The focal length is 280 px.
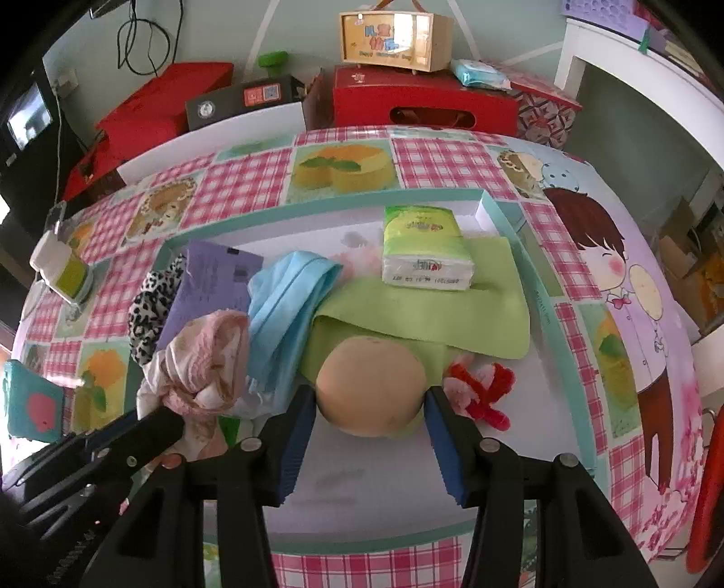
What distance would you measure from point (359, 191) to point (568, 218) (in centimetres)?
23.2

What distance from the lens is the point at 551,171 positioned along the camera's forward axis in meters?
0.27

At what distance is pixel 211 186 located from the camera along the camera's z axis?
0.28m

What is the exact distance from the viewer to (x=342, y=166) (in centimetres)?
27.3

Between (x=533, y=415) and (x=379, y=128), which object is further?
(x=379, y=128)

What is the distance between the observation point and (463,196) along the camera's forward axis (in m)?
0.21

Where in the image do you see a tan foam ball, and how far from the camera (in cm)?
(371, 387), 11.2 cm

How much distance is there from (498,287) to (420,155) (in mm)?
211

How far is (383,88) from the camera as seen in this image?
0.34 metres

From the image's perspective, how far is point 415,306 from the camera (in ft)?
0.48

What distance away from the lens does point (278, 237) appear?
22.5 centimetres

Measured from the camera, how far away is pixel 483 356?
150mm

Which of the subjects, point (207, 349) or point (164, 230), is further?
point (164, 230)

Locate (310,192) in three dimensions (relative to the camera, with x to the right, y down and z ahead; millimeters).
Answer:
(-57, -126, 255)

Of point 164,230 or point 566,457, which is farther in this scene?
point 164,230

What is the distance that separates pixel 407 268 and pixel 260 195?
208mm

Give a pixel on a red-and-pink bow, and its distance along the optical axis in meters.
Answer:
[482, 389], 0.132 meters

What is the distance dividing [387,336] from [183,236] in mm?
199

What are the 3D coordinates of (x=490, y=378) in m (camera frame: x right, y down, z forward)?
(0.065, 0.032, 0.135)

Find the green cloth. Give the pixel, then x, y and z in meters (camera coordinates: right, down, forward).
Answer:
[435, 317], at (0.036, -0.001, 0.146)

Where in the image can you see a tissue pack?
(426, 253)
